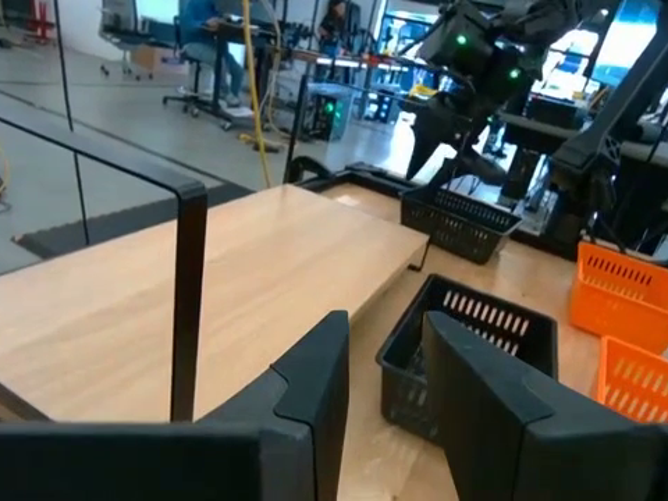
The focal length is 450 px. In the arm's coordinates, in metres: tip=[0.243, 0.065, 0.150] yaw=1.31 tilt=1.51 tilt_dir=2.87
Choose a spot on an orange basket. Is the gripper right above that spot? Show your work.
Orange basket: at (649, 388)
Spot straight below the gripper: below the image
Offset right in the image ≈ 0.269 m
Offset up in the image ≈ 0.196 m
Image right, in the arm's axes = (cos(yaw), sin(yaw)) = (cos(1.31), sin(1.31)) = (0.258, 0.966)
Image up, in the arm's axes = (-sin(yaw), cos(yaw)) = (-0.966, 0.258)
Move = offset right × image right + offset up × image up = 0.269 × (0.258, 0.966) + 0.196 × (-0.966, 0.258) = (-0.120, 0.310) m
New position = tip + move = (0.243, 0.065) + (-0.120, 0.310) = (0.123, 0.375) m
Length of the move = √((-0.120)² + 0.310²) = 0.332 m
Lined up (within 0.02 m)? 0.332 ≥ 0.02, so no
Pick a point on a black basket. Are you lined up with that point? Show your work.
Black basket: at (519, 329)
Spot straight below the gripper: below the image
Offset right in the image ≈ 0.174 m
Offset up in the image ≈ 0.245 m
Image right, in the arm's axes = (cos(yaw), sin(yaw)) = (cos(1.31), sin(1.31)) = (0.258, 0.966)
Image up, in the arm's axes = (-sin(yaw), cos(yaw)) = (-0.966, 0.258)
Move = offset right × image right + offset up × image up = 0.174 × (0.258, 0.966) + 0.245 × (-0.966, 0.258) = (-0.192, 0.231) m
New position = tip + move = (0.243, 0.065) + (-0.192, 0.231) = (0.051, 0.296) m
Length of the move = √((-0.192)² + 0.231²) = 0.300 m
Lined up (within 0.02 m)? 0.300 ≥ 0.02, so no
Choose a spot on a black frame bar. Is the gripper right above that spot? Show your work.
Black frame bar: at (123, 160)
Spot straight below the gripper: below the image
Offset right in the image ≈ -0.082 m
Offset up in the image ≈ 0.042 m
Image right, in the arm's axes = (cos(yaw), sin(yaw)) = (cos(1.31), sin(1.31)) = (0.258, 0.966)
Image up, in the arm's axes = (-sin(yaw), cos(yaw)) = (-0.966, 0.258)
Move = offset right × image right + offset up × image up = -0.082 × (0.258, 0.966) + 0.042 × (-0.966, 0.258) = (-0.062, -0.068) m
New position = tip + move = (0.243, 0.065) + (-0.062, -0.068) = (0.181, -0.003) m
Length of the move = √((-0.062)² + (-0.068)²) = 0.092 m
Lined up (within 0.02 m)? 0.092 ≥ 0.02, so no
